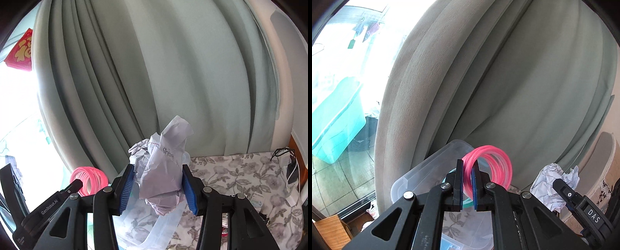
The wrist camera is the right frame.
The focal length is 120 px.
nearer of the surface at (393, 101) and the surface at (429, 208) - the surface at (429, 208)
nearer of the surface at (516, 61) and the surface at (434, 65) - the surface at (434, 65)
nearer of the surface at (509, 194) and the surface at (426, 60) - the surface at (509, 194)
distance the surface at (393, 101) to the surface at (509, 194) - 0.212 m
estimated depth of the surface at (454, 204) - 0.062 m
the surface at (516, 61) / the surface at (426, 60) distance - 0.378 m
